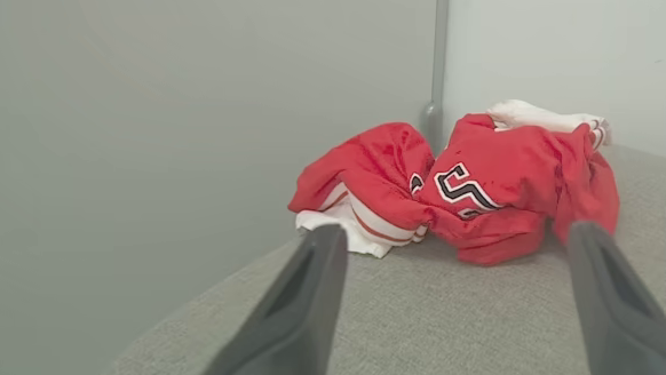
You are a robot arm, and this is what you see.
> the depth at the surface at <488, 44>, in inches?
Approximately 33.3 in.
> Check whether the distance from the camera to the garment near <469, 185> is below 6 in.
No.
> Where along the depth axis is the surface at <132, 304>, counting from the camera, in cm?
68.6 cm.
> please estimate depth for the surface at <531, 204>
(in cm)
32.7 cm.
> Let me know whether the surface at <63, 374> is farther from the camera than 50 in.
No.
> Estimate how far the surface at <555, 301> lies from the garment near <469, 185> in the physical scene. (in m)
approx 0.088 m
